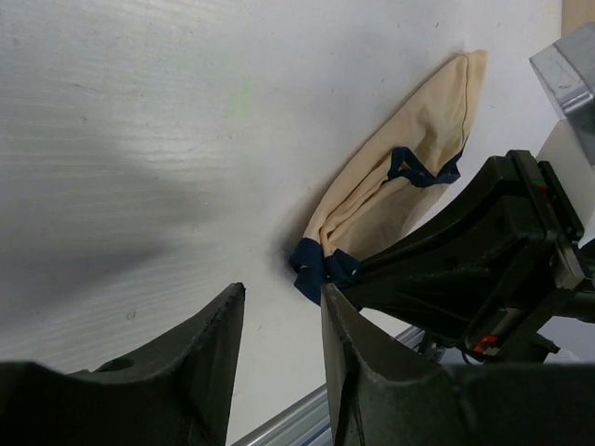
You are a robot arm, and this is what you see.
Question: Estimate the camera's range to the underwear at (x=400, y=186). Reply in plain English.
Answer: Roughly 24.6 cm.

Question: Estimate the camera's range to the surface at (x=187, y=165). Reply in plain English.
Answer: Roughly 14.9 cm.

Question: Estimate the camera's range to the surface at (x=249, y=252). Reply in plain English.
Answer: Roughly 19.5 cm.

